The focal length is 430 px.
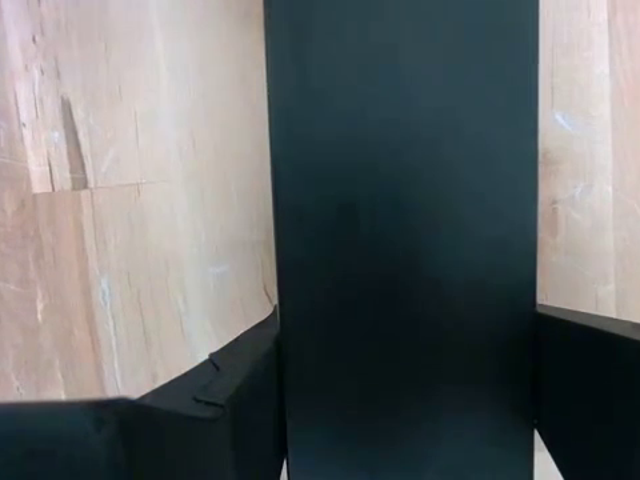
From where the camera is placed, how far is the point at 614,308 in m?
0.128

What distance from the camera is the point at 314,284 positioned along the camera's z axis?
0.082 m

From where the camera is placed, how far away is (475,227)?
0.079m

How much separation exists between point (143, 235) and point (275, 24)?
8.7 cm

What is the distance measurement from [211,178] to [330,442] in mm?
86

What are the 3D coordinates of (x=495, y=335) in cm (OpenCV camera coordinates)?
(3.4, 1.9, 8.1)

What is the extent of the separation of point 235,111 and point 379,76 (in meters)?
0.068

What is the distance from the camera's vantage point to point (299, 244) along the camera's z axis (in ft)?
0.268

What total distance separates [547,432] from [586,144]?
0.089 m

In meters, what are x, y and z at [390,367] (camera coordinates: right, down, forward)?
(0.014, 0.025, 0.083)

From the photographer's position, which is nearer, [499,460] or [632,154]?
[499,460]

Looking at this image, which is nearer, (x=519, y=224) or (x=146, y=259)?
(x=519, y=224)

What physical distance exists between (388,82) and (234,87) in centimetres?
7.0

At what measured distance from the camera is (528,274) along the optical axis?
0.080 metres

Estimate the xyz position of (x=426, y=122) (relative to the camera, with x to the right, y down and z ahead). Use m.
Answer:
(0.020, -0.022, 0.078)

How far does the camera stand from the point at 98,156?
0.458 ft

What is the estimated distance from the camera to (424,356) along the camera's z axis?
8.2 centimetres

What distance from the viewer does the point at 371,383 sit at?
0.274 ft

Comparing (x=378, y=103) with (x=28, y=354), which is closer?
(x=378, y=103)

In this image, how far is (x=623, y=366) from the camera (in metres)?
0.062

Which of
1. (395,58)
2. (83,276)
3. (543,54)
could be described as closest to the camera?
(395,58)

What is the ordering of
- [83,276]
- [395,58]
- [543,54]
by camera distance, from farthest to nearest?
[83,276], [543,54], [395,58]

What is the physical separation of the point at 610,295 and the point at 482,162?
8.6cm
